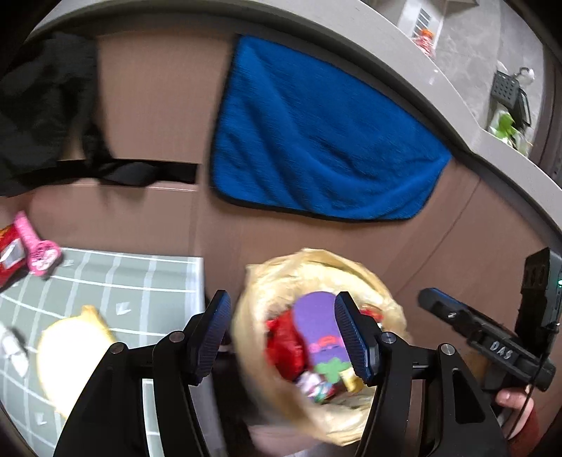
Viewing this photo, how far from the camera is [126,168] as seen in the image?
0.163 m

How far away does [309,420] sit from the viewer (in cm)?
14.6

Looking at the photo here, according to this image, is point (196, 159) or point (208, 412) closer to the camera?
point (208, 412)

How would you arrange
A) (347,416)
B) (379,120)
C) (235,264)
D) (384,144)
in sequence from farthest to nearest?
(235,264) → (384,144) → (379,120) → (347,416)

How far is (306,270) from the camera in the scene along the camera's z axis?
0.285 m

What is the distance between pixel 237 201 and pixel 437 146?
0.302 meters

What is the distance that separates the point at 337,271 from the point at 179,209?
227 millimetres

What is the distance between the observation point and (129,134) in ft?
0.474

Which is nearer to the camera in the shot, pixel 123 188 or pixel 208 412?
pixel 208 412

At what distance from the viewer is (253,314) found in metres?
0.221

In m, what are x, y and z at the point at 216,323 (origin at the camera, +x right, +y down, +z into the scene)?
(-0.030, 0.040, 0.091)

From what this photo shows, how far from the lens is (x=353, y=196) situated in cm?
26.0

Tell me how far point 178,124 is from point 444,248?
45.4 cm

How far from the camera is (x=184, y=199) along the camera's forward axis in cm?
20.8

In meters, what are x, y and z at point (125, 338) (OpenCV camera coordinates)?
(-0.149, 0.096, 0.149)

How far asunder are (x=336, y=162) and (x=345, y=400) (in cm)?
27.1

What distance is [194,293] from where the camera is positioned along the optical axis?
0.702ft

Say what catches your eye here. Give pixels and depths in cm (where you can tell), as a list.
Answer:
- yellow bag (316, 271): 29.1 cm
- blue towel (316, 141): 19.6 cm
- green grid mat (116, 281): 18.4 cm
- red packet (9, 253)
- red snack wrapper (285, 345): 21.6 cm
